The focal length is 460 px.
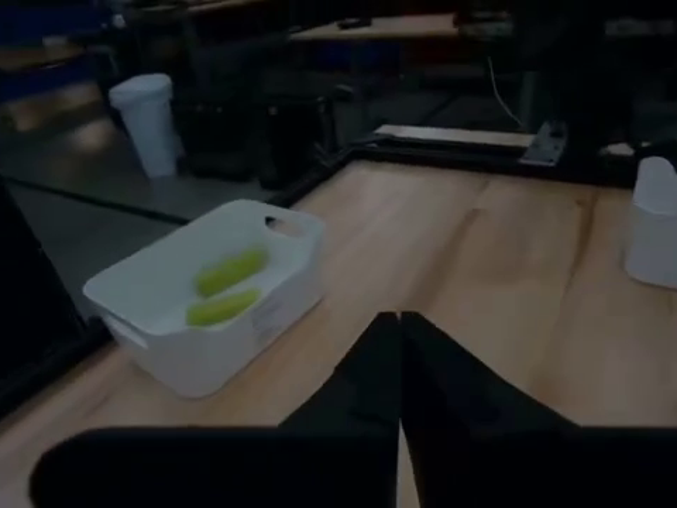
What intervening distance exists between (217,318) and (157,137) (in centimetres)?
307.9

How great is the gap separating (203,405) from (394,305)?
20.2 centimetres

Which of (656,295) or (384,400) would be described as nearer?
(384,400)

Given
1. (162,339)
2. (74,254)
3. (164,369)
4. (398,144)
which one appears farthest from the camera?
(74,254)

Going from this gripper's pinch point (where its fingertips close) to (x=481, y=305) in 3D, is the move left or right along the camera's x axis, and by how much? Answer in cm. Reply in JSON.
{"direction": "right", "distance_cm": 12.7}

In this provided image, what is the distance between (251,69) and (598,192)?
3.381 m

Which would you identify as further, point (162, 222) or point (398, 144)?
point (162, 222)

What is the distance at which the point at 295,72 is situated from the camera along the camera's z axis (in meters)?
3.611

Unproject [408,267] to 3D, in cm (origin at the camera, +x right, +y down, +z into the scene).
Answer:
(8.0, 1.5, 51.9)

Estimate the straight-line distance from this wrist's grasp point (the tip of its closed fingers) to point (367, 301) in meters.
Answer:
0.370

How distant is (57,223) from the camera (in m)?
2.958

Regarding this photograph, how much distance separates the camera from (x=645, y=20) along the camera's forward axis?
0.346 meters

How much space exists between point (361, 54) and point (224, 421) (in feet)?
11.064

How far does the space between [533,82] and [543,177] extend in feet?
8.201

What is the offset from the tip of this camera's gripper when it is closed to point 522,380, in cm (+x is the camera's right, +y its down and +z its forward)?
(13.4, 8.3, 25.4)

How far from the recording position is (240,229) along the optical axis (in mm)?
526

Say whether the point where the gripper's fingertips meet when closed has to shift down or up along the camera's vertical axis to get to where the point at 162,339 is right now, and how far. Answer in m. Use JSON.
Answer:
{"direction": "down", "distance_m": 0.044}

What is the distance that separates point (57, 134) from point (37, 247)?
3284 mm

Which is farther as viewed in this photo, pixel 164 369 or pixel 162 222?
pixel 162 222

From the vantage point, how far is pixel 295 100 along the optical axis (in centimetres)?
261.8

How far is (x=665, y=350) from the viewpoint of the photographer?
0.366m

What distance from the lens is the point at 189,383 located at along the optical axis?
38.5 centimetres

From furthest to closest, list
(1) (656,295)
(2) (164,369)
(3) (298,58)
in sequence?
(3) (298,58) → (1) (656,295) → (2) (164,369)

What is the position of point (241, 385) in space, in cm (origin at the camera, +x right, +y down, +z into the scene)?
(-8.4, 11.6, 40.3)

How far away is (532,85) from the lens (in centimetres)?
279.7

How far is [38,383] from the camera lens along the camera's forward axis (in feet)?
1.393

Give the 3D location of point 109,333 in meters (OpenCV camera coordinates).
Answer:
(-0.235, 0.082, 0.477)
